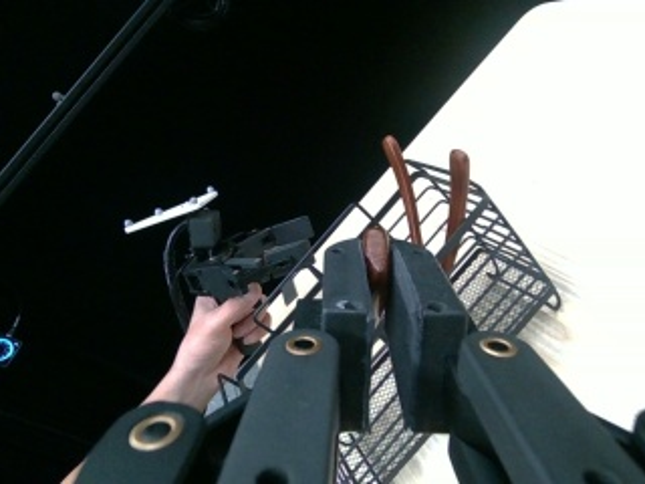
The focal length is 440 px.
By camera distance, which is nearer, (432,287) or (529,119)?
(432,287)

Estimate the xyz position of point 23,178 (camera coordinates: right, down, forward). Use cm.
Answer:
(-61.6, -13.1, 90.7)

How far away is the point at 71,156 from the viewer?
0.958m

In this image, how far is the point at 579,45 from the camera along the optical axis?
475 millimetres

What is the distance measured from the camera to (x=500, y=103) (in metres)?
0.513

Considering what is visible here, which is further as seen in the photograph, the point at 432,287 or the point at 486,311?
the point at 486,311

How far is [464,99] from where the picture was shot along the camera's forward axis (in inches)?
22.54

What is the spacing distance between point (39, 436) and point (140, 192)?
0.636 m

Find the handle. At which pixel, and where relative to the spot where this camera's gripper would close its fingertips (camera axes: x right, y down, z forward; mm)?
[377,255], offset (3, -3, -5)

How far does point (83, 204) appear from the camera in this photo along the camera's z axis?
1.011 meters

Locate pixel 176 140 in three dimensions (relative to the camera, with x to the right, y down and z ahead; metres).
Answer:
(-0.339, -0.237, 1.023)

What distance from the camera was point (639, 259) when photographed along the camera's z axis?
0.299m

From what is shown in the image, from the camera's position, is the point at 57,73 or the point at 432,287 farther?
the point at 57,73

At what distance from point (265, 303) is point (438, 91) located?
941mm

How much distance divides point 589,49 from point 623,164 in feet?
0.600

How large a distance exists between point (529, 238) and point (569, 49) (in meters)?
0.259

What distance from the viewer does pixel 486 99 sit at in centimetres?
53.6

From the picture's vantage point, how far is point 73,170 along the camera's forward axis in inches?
38.27
